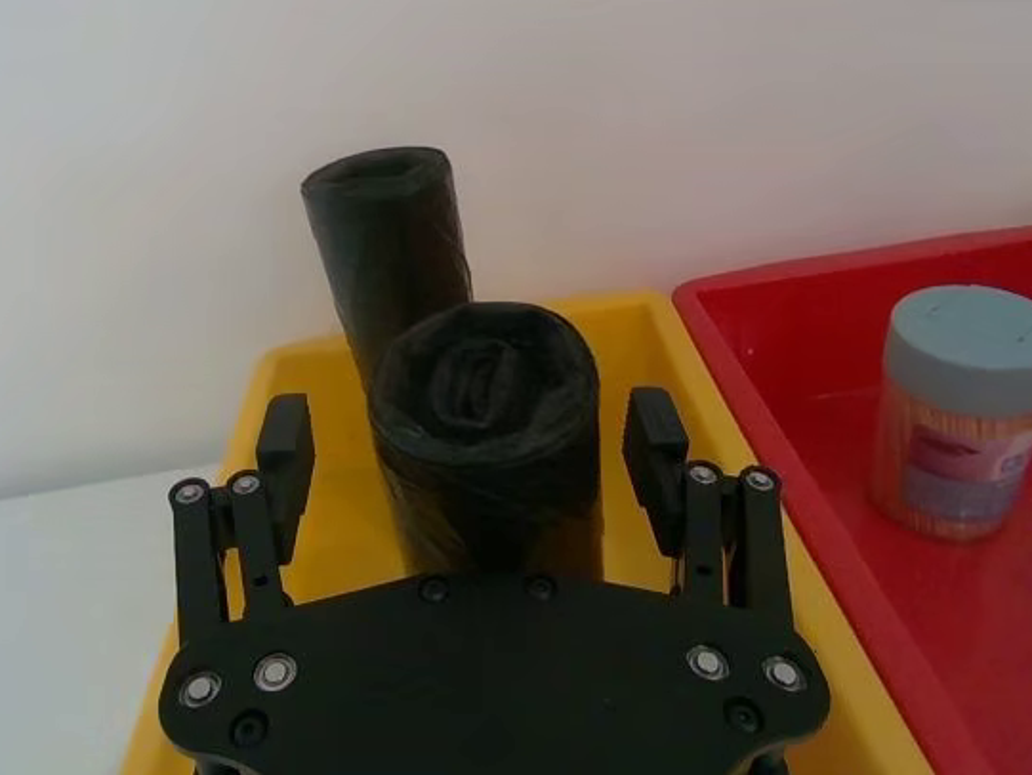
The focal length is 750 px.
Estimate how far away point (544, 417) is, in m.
0.123
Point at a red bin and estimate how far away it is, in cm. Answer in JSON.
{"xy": [868, 264], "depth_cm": 33.2}
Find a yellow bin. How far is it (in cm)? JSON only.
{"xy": [283, 373], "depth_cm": 34.4}
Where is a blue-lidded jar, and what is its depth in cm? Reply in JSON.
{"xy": [968, 411], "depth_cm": 25.0}
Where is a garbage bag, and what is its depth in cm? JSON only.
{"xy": [489, 432], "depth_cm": 12.4}
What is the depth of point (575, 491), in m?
0.127
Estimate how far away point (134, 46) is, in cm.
30.5
